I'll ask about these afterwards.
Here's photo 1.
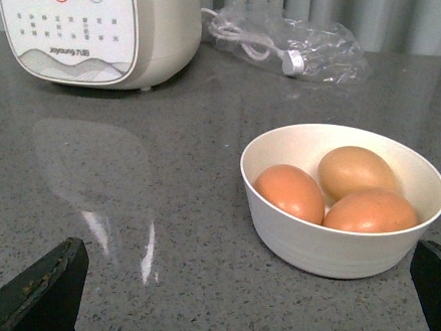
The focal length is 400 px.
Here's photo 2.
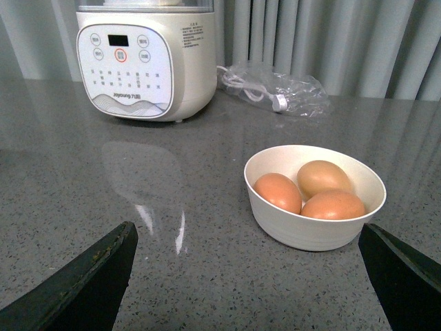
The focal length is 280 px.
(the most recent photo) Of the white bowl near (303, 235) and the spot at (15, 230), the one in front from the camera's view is the white bowl near (303, 235).
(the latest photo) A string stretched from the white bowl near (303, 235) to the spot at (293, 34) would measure 50.4 cm.
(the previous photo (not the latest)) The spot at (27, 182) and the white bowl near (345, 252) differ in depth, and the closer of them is the white bowl near (345, 252).
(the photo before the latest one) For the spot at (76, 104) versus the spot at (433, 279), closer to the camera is the spot at (433, 279).
